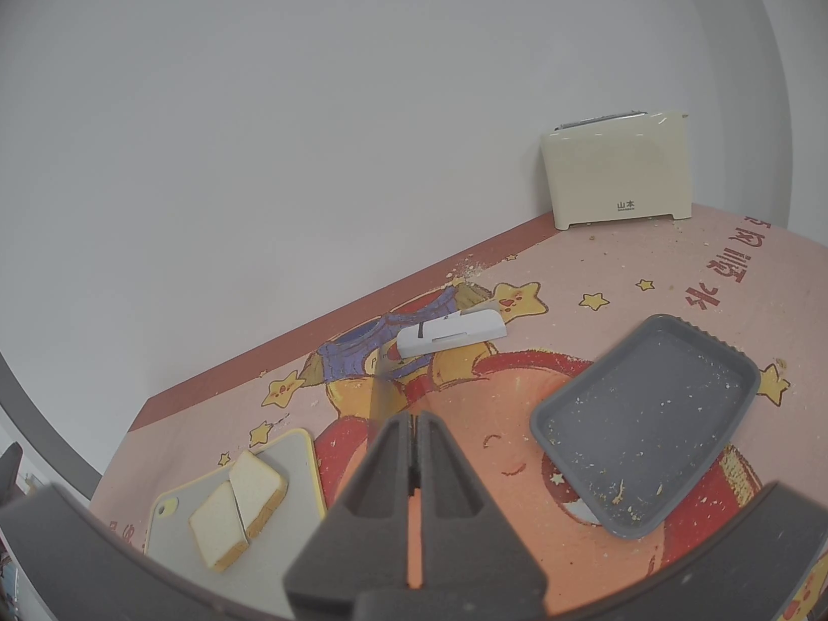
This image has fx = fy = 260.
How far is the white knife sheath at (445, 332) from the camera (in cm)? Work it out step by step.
True size ≈ 11.3 cm
Edge pixels: (397, 343), (502, 320)
Size in pixels = √((502 − 397)² + (343 − 320)²) = 107 px
Depth = focal length × true size / size in pixels = 260 × 11.3 / 107 = 27.5 cm
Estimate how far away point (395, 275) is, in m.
0.450
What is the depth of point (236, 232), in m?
0.362
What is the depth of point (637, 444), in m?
0.109
